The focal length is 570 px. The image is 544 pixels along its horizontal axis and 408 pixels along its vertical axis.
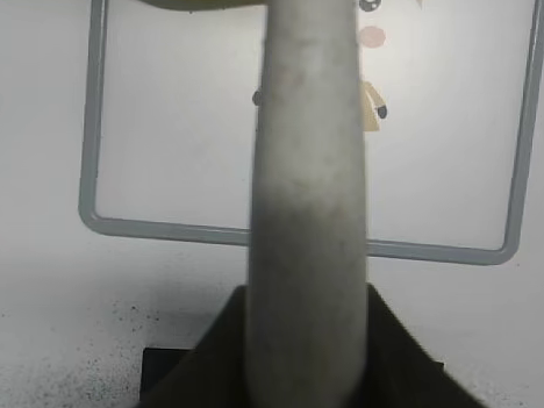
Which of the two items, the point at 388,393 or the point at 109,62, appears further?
the point at 109,62

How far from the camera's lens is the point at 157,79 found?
0.922 ft

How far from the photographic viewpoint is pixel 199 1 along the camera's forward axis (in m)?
0.28

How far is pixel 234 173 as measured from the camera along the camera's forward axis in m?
0.28

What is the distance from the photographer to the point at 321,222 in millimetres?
73

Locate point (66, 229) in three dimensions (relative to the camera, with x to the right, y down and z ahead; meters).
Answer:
(-0.102, 0.013, 0.294)

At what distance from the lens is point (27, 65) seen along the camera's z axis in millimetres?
287

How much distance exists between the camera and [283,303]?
0.07 metres

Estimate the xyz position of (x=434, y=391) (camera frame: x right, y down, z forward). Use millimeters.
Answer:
(22, 26, 77)

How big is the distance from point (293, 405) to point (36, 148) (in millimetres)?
249

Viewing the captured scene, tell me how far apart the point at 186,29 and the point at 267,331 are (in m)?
0.23

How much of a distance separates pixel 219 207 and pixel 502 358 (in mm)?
168

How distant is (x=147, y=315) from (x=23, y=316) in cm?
6.1

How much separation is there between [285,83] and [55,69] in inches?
9.53

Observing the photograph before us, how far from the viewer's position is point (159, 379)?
0.29 meters

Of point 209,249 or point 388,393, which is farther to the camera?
point 209,249

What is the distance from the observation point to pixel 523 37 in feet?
0.90

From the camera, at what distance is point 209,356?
0.09 m

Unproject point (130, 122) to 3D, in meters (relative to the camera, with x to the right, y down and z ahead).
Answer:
(-0.068, -0.039, 0.283)

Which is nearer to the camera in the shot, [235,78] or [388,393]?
[388,393]

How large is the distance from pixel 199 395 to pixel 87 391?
0.25m
